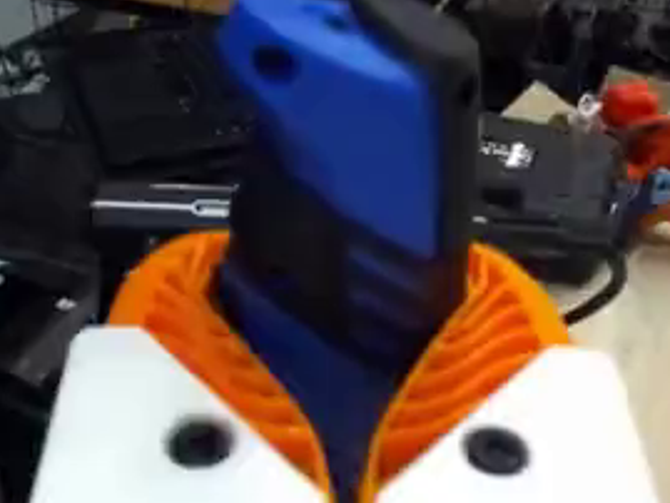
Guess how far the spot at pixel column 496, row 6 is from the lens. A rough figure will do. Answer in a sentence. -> From where the picture was taken, the spot at pixel column 496, row 6 is about 2815mm away.
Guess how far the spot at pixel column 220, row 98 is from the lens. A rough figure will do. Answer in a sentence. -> From where the picture was taken, the spot at pixel column 220, row 98 is about 993mm away.
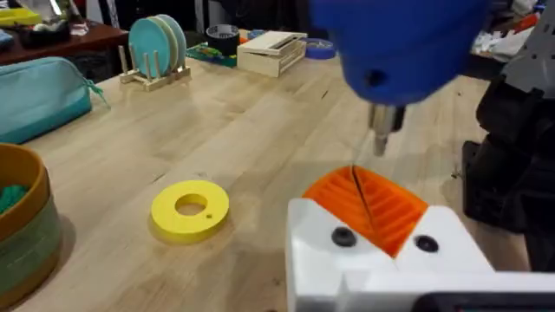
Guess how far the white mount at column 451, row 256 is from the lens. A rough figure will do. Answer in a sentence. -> From where the picture was taken, the white mount at column 451, row 256 is about 111mm away.
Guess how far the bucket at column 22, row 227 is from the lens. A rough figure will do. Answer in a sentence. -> From where the picture was taken, the bucket at column 22, row 227 is about 248mm away.
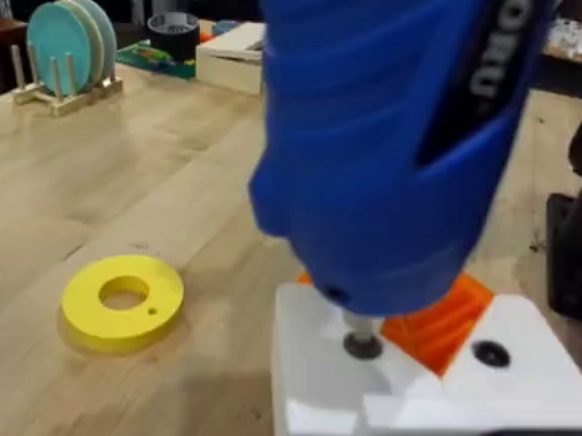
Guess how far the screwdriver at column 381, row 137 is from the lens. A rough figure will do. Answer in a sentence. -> From where the picture was taken, the screwdriver at column 381, row 137 is about 93mm away.
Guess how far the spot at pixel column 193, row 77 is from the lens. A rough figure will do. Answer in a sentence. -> From where the picture was taken, the spot at pixel column 193, row 77 is about 781mm away.
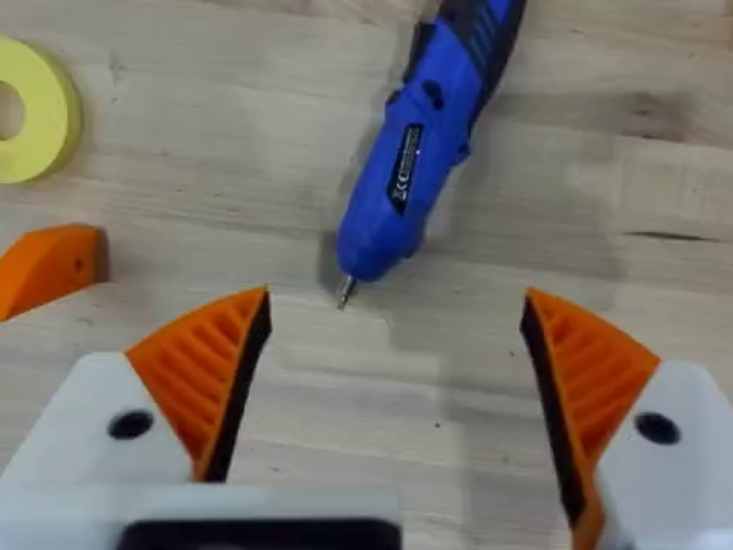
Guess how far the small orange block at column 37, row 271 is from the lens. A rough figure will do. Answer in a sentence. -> From where the picture was taken, the small orange block at column 37, row 271 is about 314mm away.
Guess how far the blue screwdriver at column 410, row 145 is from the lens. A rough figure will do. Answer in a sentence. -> From where the picture was taken, the blue screwdriver at column 410, row 145 is about 311mm away.
